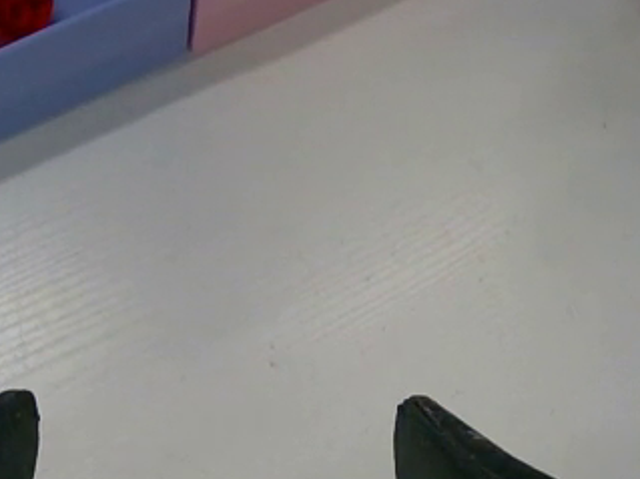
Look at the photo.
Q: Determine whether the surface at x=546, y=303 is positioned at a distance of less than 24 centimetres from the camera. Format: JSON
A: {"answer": false}
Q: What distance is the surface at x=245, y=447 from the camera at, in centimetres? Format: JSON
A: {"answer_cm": 32.9}
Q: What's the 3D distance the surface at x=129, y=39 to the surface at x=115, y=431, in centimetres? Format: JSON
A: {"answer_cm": 16.3}
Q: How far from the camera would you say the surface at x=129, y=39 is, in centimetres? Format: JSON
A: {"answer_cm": 32.5}
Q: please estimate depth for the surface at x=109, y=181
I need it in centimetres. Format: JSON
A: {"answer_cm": 34.8}
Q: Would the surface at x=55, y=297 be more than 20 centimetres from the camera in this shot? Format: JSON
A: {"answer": true}
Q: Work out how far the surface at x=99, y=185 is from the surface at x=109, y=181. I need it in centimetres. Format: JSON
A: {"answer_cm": 0.5}
